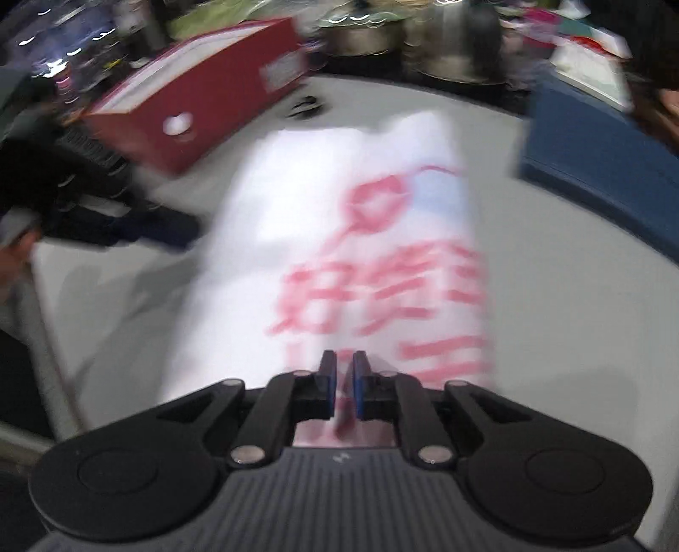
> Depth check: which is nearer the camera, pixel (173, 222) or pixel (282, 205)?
Pixel (173, 222).
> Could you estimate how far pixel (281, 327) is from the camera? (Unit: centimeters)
19.6 centimetres.
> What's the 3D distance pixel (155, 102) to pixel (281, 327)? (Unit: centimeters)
28.1 centimetres.
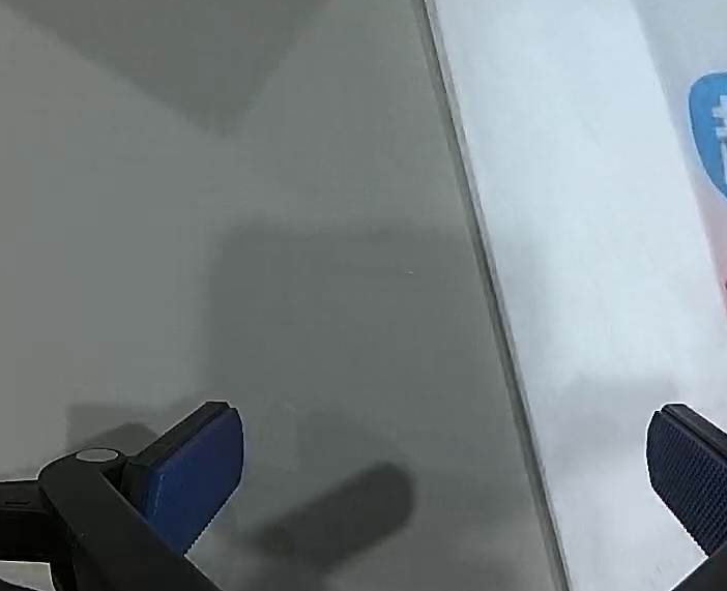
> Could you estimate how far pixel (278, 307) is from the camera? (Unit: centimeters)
19.4 centimetres.
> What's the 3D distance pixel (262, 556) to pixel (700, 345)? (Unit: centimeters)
15.7 centimetres.
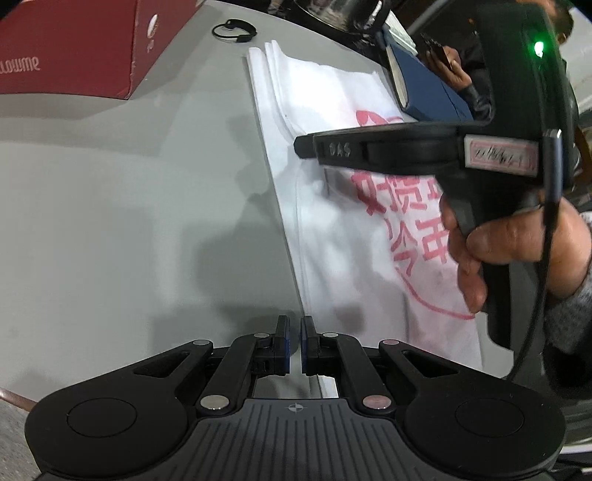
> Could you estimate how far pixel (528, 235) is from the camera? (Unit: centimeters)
9.6 centimetres.
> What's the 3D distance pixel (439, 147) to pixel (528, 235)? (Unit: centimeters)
6.0 centimetres.
